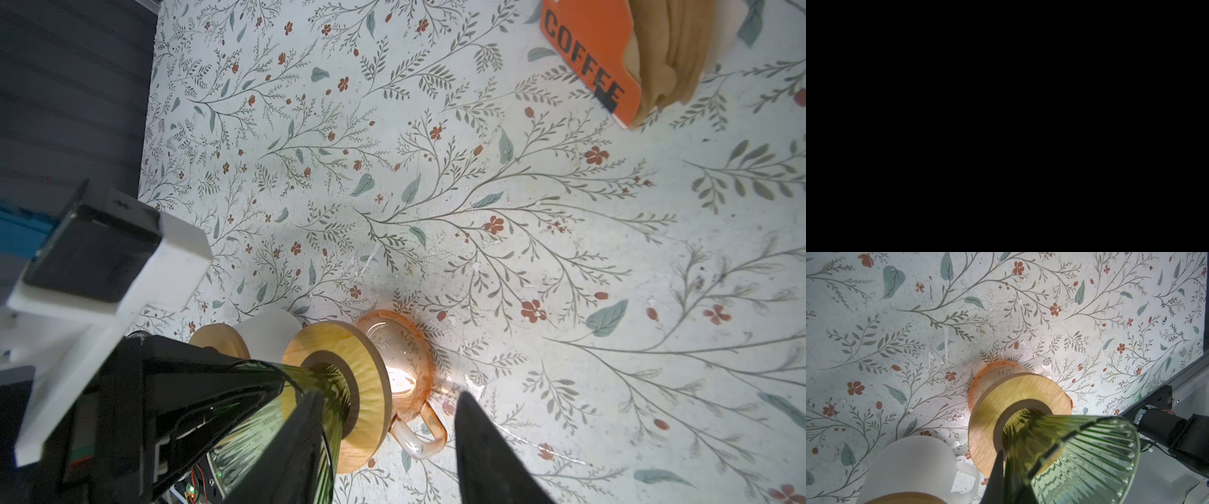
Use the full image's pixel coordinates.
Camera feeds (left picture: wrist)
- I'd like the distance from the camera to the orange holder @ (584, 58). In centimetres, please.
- Its depth is about 21.1 centimetres.
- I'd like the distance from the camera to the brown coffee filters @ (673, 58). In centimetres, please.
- Its depth is about 16.9 centimetres.
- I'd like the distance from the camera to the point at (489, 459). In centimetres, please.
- Its depth is about 6.5 centimetres.
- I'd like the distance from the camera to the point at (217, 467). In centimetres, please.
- Its depth is about 19.6 centimetres.
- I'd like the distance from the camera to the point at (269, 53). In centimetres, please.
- Its depth is about 41.4 centimetres.
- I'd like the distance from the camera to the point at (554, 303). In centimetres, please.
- Its depth is about 23.2 centimetres.
